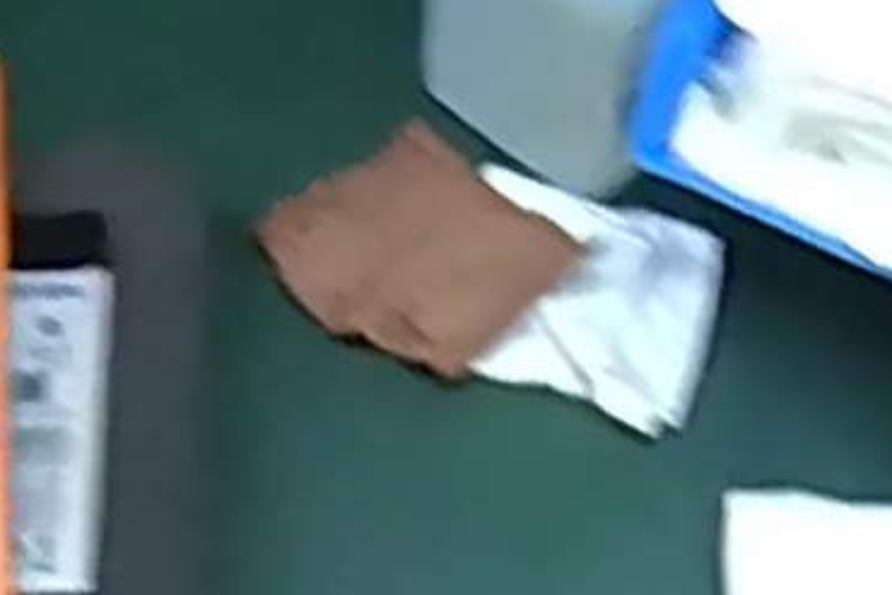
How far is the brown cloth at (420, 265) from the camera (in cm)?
40.9
